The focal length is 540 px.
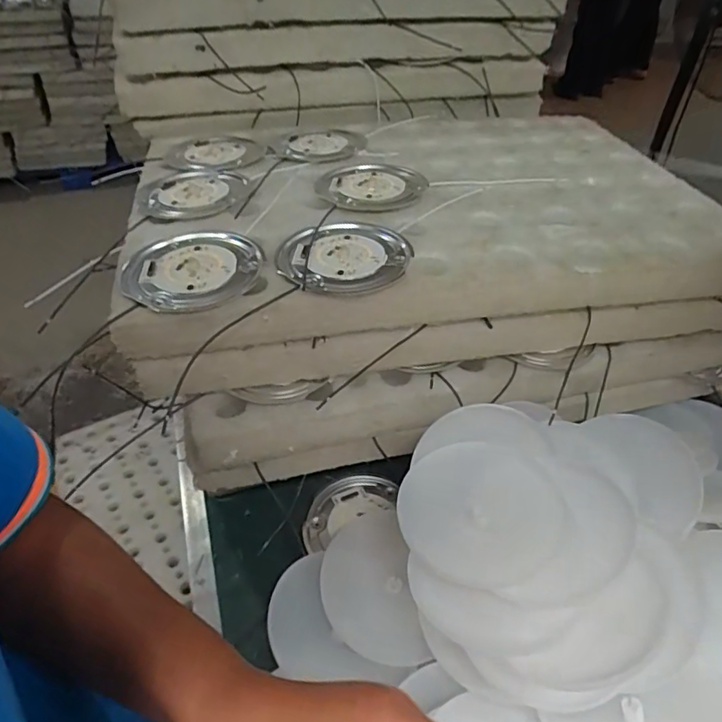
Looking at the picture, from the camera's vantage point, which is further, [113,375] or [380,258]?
[113,375]

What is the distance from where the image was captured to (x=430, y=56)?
2.213 feet

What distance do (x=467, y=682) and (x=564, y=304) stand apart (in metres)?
0.29

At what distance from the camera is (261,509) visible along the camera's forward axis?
19.30 inches

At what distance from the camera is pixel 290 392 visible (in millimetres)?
430

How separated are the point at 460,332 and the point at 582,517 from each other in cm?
16.3

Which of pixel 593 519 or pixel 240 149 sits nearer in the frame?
pixel 593 519

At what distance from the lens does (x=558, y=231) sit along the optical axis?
465mm

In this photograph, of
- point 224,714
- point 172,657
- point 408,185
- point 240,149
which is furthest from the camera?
point 240,149

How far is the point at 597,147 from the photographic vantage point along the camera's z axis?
639mm

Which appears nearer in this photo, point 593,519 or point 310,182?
point 593,519

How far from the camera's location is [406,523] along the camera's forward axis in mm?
366

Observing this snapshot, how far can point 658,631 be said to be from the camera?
0.30 meters

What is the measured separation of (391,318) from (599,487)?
7.39 inches

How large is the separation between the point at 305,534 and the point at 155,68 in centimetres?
56.2

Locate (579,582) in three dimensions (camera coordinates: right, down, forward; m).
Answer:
(0.133, 0.135, 0.327)

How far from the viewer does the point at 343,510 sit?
48.3 centimetres

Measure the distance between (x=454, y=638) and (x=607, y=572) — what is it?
0.10 m

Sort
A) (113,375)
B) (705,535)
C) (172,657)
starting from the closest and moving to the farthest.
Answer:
(172,657)
(705,535)
(113,375)

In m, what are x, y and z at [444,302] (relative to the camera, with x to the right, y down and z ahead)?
(0.064, -0.044, 0.409)

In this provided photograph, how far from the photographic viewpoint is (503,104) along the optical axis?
77.1 centimetres

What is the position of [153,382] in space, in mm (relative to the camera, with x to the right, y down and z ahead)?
(-156, 16, 402)

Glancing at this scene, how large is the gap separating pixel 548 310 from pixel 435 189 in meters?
0.16
